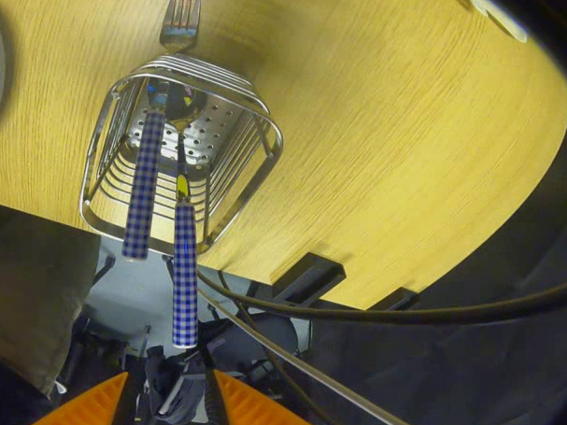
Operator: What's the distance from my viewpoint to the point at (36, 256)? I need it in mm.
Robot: About 338 mm
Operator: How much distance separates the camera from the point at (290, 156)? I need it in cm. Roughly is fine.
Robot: About 24 cm
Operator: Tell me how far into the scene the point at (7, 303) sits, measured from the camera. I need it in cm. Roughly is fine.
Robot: About 25 cm
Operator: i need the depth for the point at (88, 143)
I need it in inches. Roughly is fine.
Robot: About 8 in
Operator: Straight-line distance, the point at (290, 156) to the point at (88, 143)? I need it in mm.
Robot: About 163 mm
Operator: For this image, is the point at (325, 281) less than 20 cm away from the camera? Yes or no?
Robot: No
